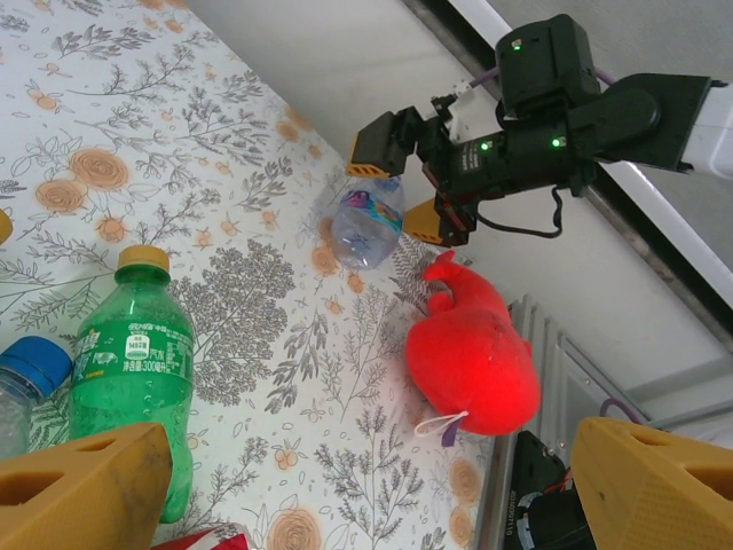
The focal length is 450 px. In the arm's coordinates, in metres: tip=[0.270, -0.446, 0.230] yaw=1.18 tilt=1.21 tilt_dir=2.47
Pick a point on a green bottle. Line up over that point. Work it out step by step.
Green bottle: pixel (132, 366)
Spot straight below the gripper: below the image
Gap right in the image ≈ -0.033 m
Gap up in the image ≈ 0.075 m
Image right, in the arm's axes = (cos(yaw), sin(yaw)) = (cos(1.18), sin(1.18)) = (0.381, 0.925)
Image up, in the arm's axes = (-sin(yaw), cos(yaw)) = (-0.925, 0.381)
Move = gap right · image right + gap up · image up = -0.033 · (0.381, 0.925) + 0.075 · (-0.925, 0.381) = (-0.082, -0.002) m
Goal = tip + move = (0.270, -0.446) + (-0.082, -0.002) = (0.188, -0.448) m
Length of the move = √((-0.082)² + (-0.002)²) = 0.082 m
Lined up already (within 0.02 m)? 0.082 ≥ 0.02, so no
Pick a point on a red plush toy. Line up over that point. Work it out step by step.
Red plush toy: pixel (477, 354)
Spot straight below the gripper: below the image
Gap right in the image ≈ 0.211 m
Gap up in the image ≈ 0.151 m
Image right, in the arm's axes = (cos(yaw), sin(yaw)) = (cos(1.18), sin(1.18)) = (0.381, 0.925)
Image up, in the arm's axes = (-sin(yaw), cos(yaw)) = (-0.925, 0.381)
Move = gap right · image right + gap up · image up = 0.211 · (0.381, 0.925) + 0.151 · (-0.925, 0.381) = (-0.059, 0.253) m
Goal = tip + move = (0.270, -0.446) + (-0.059, 0.253) = (0.211, -0.193) m
Length of the move = √((-0.059)² + 0.253²) = 0.260 m
Lined up already (within 0.02 m)? 0.260 ≥ 0.02, so no
